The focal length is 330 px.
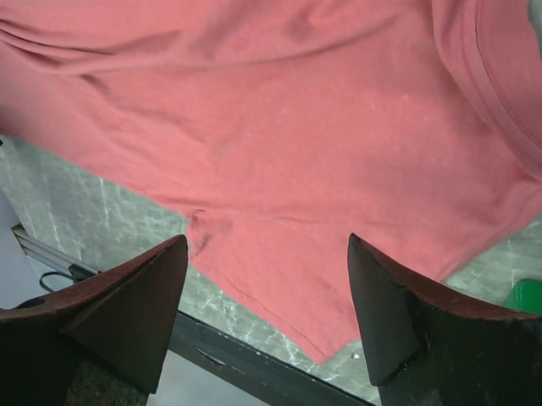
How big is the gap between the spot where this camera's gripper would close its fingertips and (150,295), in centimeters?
5.7

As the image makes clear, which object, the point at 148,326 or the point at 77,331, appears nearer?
the point at 77,331

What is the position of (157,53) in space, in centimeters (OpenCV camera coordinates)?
(-9.9, -12.2, 27.4)

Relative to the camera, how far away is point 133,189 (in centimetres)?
39.2

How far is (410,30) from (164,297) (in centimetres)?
18.1

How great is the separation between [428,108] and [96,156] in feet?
1.20

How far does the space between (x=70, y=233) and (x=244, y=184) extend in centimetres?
41.7

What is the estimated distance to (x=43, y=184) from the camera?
1.691 feet

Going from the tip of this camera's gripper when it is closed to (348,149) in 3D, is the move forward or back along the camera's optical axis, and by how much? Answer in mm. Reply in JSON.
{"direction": "forward", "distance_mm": 84}

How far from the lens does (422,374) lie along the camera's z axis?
71mm

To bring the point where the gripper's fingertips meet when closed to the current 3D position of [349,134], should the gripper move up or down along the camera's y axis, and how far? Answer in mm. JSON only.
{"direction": "up", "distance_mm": 64}

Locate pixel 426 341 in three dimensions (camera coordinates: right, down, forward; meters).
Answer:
(0.031, 0.029, 0.069)

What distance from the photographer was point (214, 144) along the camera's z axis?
29.2 centimetres

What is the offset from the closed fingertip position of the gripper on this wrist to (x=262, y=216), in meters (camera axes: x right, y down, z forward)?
(-0.009, -0.004, 0.159)

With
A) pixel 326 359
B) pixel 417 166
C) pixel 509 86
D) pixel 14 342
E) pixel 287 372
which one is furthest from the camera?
pixel 287 372

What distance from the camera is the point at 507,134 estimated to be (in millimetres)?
181

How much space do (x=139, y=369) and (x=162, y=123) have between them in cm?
25.6

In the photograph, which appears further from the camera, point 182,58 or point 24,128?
point 24,128

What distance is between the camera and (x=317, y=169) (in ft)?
0.83

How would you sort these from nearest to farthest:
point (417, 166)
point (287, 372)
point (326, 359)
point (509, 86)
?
point (509, 86) → point (417, 166) → point (326, 359) → point (287, 372)

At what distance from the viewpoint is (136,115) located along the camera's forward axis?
0.33 metres

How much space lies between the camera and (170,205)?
372 millimetres

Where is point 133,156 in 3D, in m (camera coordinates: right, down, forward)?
(-0.157, -0.049, 0.360)

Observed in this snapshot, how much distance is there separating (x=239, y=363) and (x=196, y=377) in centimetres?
15.9

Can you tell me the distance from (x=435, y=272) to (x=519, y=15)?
0.550 ft

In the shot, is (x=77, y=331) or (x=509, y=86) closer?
(x=77, y=331)

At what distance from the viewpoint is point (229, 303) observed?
1.354 feet
